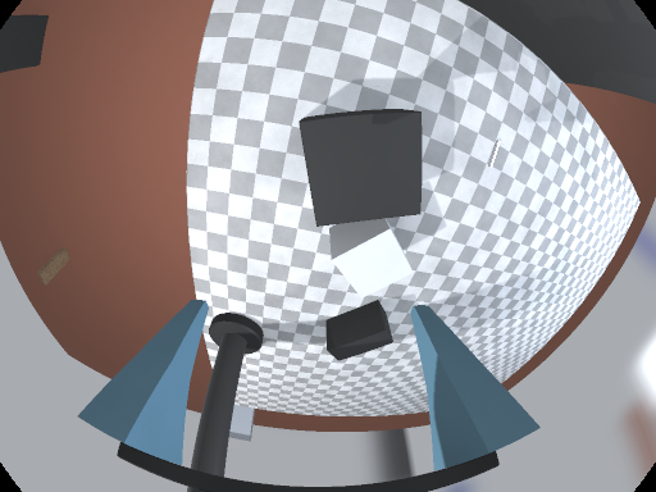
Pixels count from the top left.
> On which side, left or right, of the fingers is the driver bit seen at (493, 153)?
From what I can see, right.
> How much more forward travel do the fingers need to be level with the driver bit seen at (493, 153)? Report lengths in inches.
Around 6 inches forward.
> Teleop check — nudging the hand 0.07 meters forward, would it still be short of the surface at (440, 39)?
Yes.
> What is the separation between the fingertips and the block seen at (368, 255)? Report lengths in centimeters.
That's about 12 centimeters.
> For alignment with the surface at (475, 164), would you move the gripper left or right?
Hmm, right.
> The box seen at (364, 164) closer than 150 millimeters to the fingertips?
Yes.
